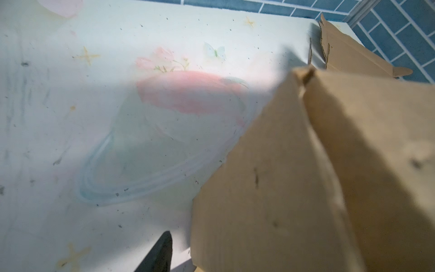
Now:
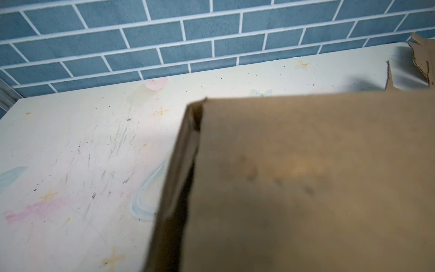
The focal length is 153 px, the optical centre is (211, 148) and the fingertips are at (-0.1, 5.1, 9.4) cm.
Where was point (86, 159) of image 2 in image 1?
out of view
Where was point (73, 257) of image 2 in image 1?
out of view
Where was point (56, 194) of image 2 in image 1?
out of view
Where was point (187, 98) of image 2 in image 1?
[126, 40]
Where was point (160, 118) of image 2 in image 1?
[88, 68]
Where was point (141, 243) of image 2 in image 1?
[109, 229]
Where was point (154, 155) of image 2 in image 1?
[94, 122]
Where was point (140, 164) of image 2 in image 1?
[74, 136]
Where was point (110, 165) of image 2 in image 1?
[16, 141]
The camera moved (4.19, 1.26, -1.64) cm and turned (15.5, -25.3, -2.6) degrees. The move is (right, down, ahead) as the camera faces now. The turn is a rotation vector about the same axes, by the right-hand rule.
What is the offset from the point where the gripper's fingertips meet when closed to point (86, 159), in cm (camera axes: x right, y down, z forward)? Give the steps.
Match in image 1: out of view, so can't triangulate
Depth ≈ 24.2 cm
Right of the camera = (x − centre x) × depth ÷ focal length = (86 − 211) × 24.2 ÷ 153 = -19.8 cm
Down from the camera = (y − centre y) × depth ÷ focal length = (159 − 148) × 24.2 ÷ 153 = 1.7 cm
Offset = (right, down, depth) − fingertips = (-19.8, 1.7, 24.2) − (-0.1, 5.1, 9.4) = (-19.7, -3.4, 14.8) cm
Would the fingertips close on that exact spot? no
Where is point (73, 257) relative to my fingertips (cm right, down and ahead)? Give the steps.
Match in image 1: out of view, so can't triangulate
Depth ≈ 16.7 cm
Right of the camera ≈ -15.2 cm
Down from the camera ≈ 11.2 cm
Offset = (right, down, depth) − fingertips = (-15.2, 11.2, 16.7) − (-0.1, 5.1, 9.4) = (-15.1, 6.1, 7.3) cm
Would the fingertips close on that exact spot? no
